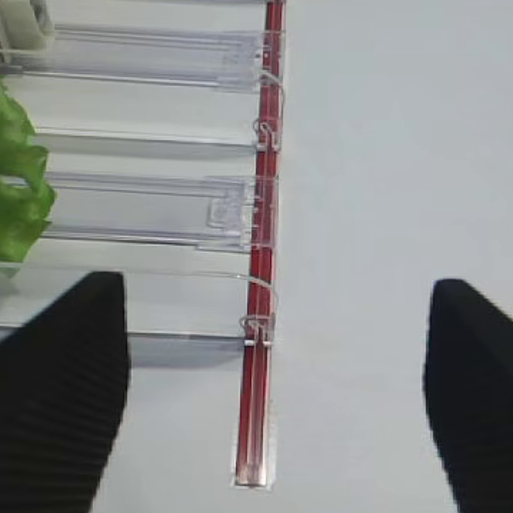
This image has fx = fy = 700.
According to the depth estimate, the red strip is 11.4 inches from the camera.
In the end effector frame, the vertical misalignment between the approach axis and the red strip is 4.6 inches down.
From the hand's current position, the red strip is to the left.
